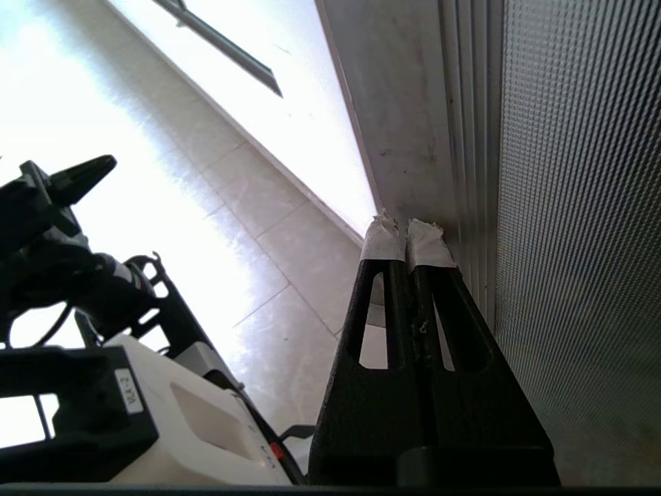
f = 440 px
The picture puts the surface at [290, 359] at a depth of 1.6 m.
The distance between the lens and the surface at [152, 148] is 2.5 m.
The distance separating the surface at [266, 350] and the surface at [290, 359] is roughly 0.1 m.
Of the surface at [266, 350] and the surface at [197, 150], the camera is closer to the surface at [266, 350].
